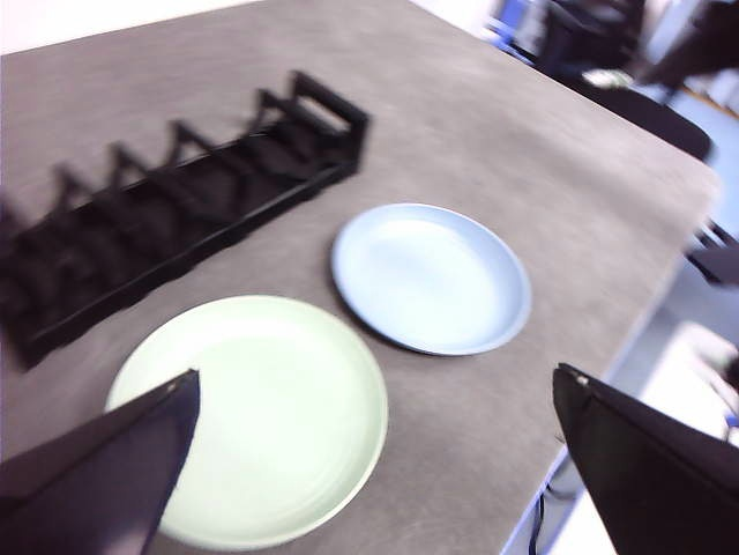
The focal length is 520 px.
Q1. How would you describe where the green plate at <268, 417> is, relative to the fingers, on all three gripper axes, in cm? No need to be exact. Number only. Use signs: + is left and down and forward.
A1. [9, 17, 23]

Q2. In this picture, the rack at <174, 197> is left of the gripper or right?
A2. left

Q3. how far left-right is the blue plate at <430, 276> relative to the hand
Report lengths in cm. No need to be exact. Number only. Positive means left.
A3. -5

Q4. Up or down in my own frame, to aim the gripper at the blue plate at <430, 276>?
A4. down

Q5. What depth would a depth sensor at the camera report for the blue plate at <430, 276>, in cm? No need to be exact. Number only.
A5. 55

